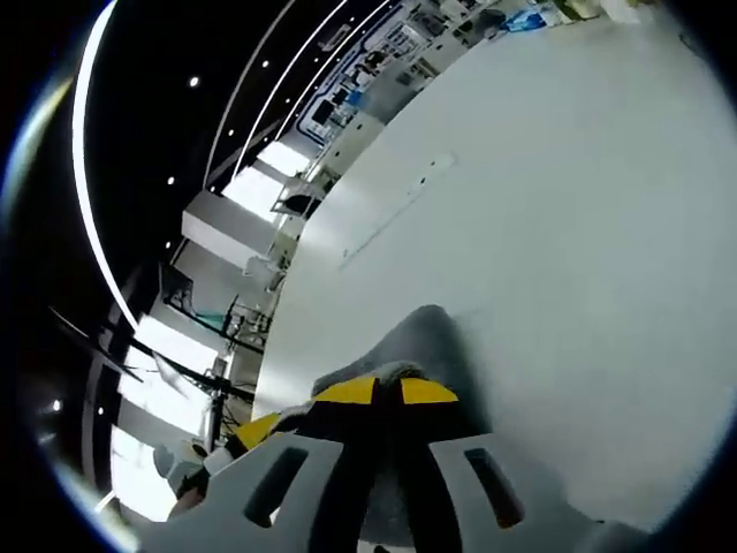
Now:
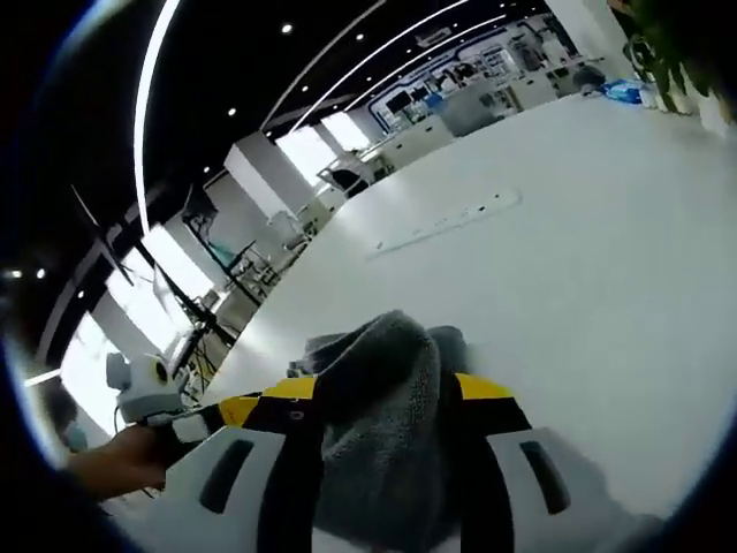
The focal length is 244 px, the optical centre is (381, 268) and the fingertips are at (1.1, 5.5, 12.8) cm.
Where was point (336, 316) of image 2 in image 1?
[333, 338]
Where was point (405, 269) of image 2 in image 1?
[375, 264]
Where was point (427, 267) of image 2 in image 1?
[393, 255]
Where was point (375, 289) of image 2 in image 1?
[356, 294]
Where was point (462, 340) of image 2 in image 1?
[445, 313]
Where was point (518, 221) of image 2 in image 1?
[460, 178]
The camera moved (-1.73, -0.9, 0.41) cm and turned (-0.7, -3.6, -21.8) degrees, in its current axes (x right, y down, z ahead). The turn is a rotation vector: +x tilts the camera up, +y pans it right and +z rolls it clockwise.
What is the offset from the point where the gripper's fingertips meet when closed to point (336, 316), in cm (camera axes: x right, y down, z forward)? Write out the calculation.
Same point in image 1: (333, 338)
Lens distortion: too large to triangulate
Depth by eye ≈ 35.8 cm
Right of the camera = (x − centre x) × depth / focal length = (336 − 381) × 35.8 / 244 = -6.6 cm
Down from the camera = (y − centre y) × depth / focal length = (316 − 268) × 35.8 / 244 = 7.0 cm
Offset = (right, down, depth) − fingertips = (-6.6, 7.0, 35.8) − (1.1, 5.5, 12.8) = (-7.7, 1.5, 23.0) cm
Would closing now pinch that exact spot? no
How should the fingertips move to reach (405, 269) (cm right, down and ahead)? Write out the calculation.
Same point in image 1: (375, 264)
Lens distortion: small
Corrected for the turn = (375, 264) rotated by (0.7, 3.6, 21.8) degrees = (392, 262)
Disparity in x = 392 − 405 = -13 px
Pixels from centre = 392 − 381 = 11 px
Depth = (focal length × move right − pixels from centre × move ahead) / disparity = (244 × (-1.73) − 11 × 0.41) / (-13) = (-422.12 − 4.51) / (-13) = -426.63 / (-13) = 32.8 cm
Right of the camera ≈ 3.4 cm
Down from the camera ≈ 0.0 cm
Offset = (right, down, depth) − fingertips = (3.4, 0.0, 32.8) − (1.1, 5.5, 12.8) = (2.3, -5.5, 20.0) cm
Would closing now pinch that exact spot? no
